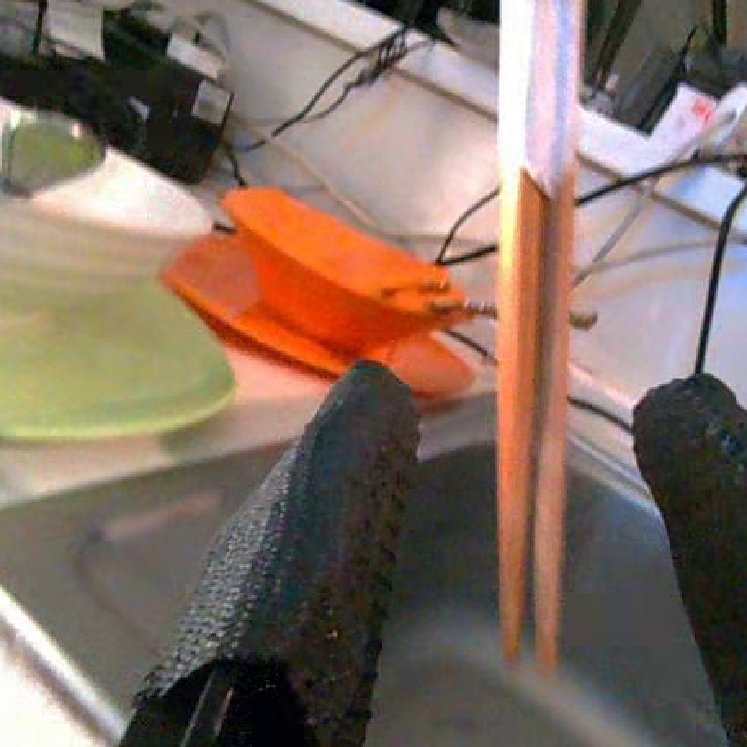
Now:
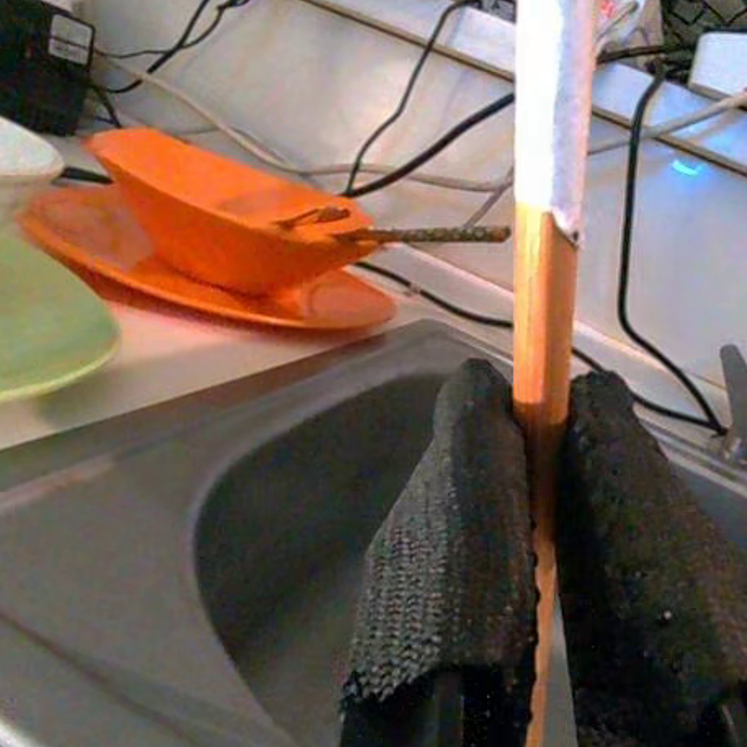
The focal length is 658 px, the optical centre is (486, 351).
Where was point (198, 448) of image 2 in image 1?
hidden
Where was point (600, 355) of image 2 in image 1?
hidden
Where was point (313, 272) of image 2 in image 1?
[399, 334]
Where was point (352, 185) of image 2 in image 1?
[444, 254]
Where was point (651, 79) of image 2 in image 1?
[741, 185]
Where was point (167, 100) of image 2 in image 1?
[286, 161]
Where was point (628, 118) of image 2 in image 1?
[718, 219]
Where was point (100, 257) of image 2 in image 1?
[217, 302]
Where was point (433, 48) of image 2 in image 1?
hidden
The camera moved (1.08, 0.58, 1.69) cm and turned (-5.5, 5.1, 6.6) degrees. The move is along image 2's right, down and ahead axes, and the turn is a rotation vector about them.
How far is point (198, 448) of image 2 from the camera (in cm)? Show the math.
In image 1: hidden, so can't triangulate
Depth by eye ≈ 24.1 cm
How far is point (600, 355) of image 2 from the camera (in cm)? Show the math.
In image 1: hidden, so can't triangulate
Depth by eye ≈ 54.1 cm
